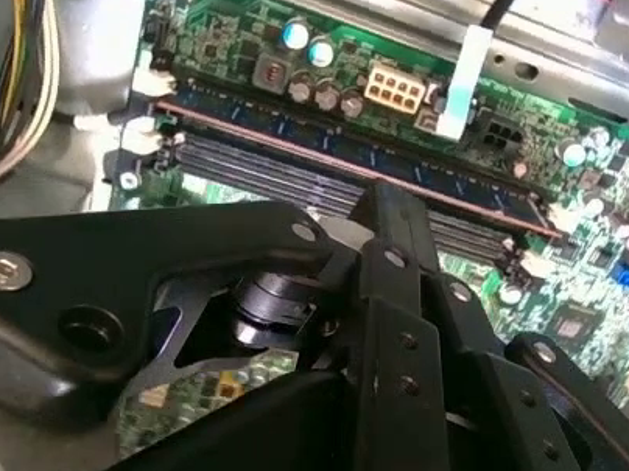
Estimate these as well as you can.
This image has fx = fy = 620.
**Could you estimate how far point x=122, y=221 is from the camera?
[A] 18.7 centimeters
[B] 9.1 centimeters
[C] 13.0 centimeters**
B

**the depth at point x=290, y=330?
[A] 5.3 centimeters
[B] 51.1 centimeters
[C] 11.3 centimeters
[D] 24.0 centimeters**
C

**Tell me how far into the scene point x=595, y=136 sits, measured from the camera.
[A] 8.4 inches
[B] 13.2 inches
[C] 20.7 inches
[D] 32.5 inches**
A

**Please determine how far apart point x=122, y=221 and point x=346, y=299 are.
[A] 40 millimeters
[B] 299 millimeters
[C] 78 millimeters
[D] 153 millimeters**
A

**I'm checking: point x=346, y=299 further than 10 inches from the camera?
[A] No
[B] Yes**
A

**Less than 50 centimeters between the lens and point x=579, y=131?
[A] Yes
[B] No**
A

